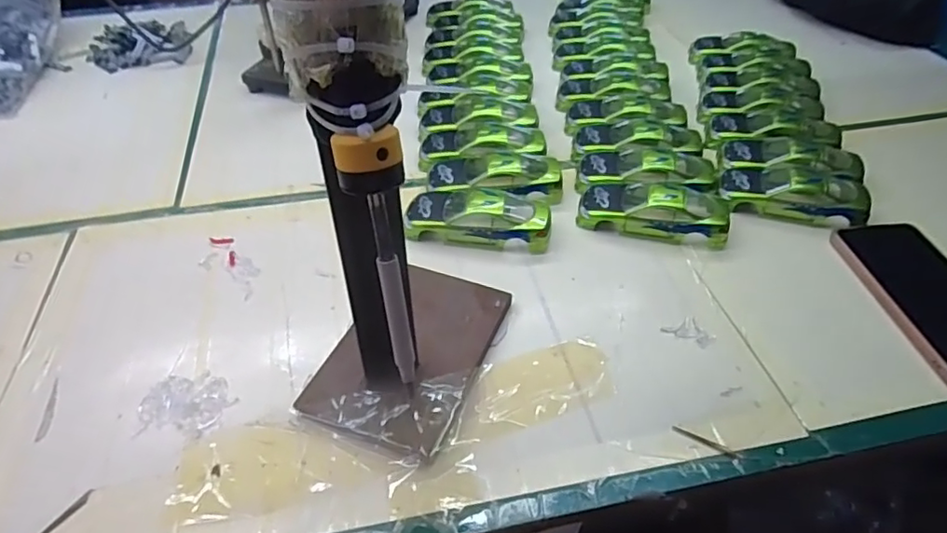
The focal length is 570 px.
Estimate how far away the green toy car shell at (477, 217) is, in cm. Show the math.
Opposite edges: (405, 210), (551, 226)
Physical span ≈ 13.1 cm
Span in the image = √((551 - 405)² + (226 - 210)²) = 147 px
Distance from the camera = focal length × physical span / span in the image = 570 × 13.1 / 147 = 50.8 cm
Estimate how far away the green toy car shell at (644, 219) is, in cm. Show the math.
Opposite edges: (579, 199), (729, 221)
Physical span ≈ 13.8 cm
Span in the image = √((729 - 579)² + (221 - 199)²) = 152 px
Distance from the camera = focal length × physical span / span in the image = 570 × 13.8 / 152 = 51.8 cm
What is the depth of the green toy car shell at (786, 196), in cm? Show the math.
Opposite edges: (719, 179), (871, 207)
Physical span ≈ 14.4 cm
Span in the image = √((871 - 719)² + (207 - 179)²) = 155 px
Distance from the camera = focal length × physical span / span in the image = 570 × 14.4 / 155 = 53.0 cm
